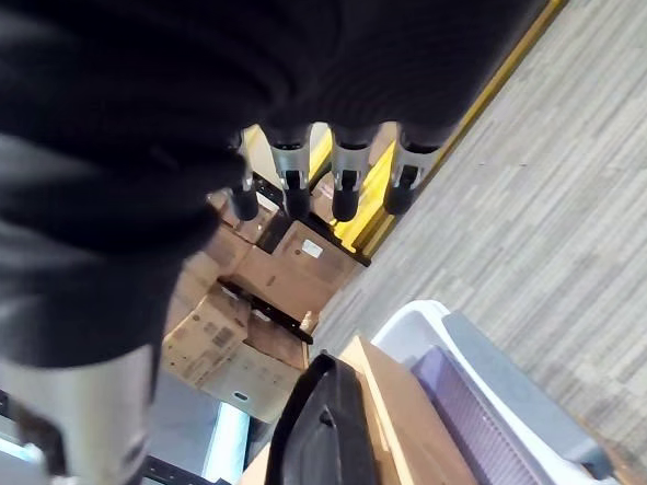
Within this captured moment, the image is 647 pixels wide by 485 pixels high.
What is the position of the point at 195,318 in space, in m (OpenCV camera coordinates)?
(-0.547, 0.324, 1.438)

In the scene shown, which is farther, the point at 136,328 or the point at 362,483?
the point at 362,483

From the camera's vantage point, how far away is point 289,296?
6.118ft

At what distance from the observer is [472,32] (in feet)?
0.257

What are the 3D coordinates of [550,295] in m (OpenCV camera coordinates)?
(0.523, 0.123, 0.837)

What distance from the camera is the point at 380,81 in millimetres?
89

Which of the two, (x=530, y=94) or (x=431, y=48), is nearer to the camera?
(x=431, y=48)

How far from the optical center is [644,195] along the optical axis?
31.30 inches

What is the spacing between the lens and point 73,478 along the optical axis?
97 mm

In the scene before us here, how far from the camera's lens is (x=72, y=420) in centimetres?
8.5

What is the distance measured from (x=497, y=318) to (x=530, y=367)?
0.548 ft

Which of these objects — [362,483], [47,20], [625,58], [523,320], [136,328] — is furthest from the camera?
[625,58]

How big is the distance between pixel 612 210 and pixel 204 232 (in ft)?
3.366

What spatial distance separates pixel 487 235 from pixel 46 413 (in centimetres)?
121.7

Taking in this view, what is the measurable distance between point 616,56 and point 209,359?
1815 mm

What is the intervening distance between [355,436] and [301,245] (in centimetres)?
159.2

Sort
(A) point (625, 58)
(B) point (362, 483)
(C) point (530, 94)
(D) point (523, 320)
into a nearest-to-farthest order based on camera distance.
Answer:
(B) point (362, 483) → (D) point (523, 320) → (A) point (625, 58) → (C) point (530, 94)

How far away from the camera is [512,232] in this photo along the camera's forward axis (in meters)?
1.057

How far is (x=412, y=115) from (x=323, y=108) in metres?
0.027

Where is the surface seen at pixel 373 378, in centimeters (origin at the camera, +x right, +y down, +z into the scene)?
(4.4, 12.0, 30.3)

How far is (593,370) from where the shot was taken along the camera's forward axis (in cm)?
65.8

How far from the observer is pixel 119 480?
4.04 inches
